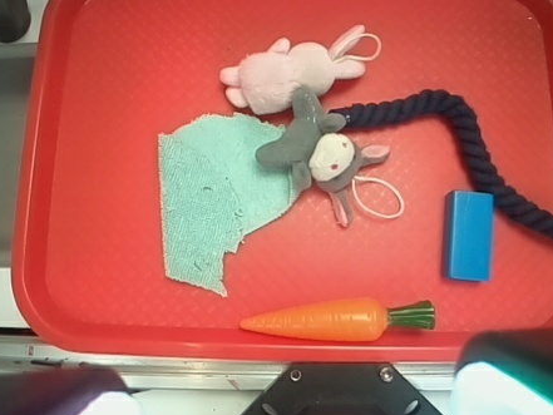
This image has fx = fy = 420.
(1) Could you estimate how far the small bright blue rectangular block @ (470,235) is from the camera?
(A) 6.9 in
(B) 10.7 in
Solution: B
(2) What's the length of the vector from the small bright blue rectangular block @ (470,235) to the orange toy carrot @ (317,320)?
(A) 4.7 in
(B) 7.5 in
Solution: A
(3) Is pixel (301,302) at less than 9 in from the camera?
(A) Yes
(B) No
Solution: B
(4) depth from camera for the red plastic tray @ (299,9)
(A) 26.1 in
(B) 53.8 in
(C) 12.6 in
(D) 111.2 in
Solution: C
